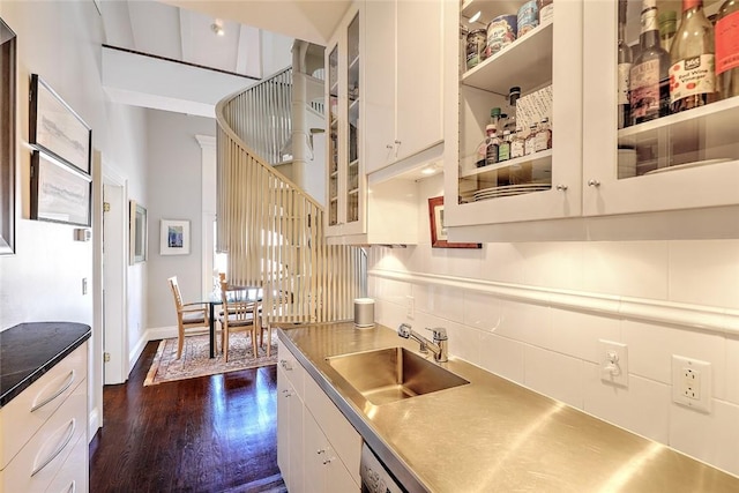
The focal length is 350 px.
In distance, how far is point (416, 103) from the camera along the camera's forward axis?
1178mm

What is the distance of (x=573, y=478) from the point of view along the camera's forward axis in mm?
713

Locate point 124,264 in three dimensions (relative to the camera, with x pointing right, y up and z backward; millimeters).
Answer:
(-2448, -184, -3449)

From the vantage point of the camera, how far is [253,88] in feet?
10.0

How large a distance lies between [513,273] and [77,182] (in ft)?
8.26

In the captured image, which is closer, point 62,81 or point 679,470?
point 679,470

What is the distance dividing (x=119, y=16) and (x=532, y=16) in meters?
4.37

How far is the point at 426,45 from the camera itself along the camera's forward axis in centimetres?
113

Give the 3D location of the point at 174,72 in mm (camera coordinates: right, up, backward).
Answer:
(-1853, 1661, -3293)

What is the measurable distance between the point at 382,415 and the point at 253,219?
176 cm

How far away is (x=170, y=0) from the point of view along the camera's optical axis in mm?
1596

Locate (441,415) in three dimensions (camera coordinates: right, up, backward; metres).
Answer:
(0.20, -0.47, -0.97)

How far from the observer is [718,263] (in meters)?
0.74

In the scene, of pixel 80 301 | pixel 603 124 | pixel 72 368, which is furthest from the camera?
pixel 80 301

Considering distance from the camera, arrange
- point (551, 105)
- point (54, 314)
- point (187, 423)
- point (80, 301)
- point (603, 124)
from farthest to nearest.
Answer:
point (187, 423), point (80, 301), point (54, 314), point (551, 105), point (603, 124)

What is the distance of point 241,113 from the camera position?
2.96m

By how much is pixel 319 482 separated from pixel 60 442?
919mm

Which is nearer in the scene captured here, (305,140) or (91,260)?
(91,260)

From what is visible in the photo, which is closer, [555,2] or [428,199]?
[555,2]

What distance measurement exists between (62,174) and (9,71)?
629mm

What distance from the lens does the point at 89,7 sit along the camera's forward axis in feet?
8.16

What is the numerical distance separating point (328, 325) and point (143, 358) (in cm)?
340

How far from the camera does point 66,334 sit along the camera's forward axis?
1436 millimetres
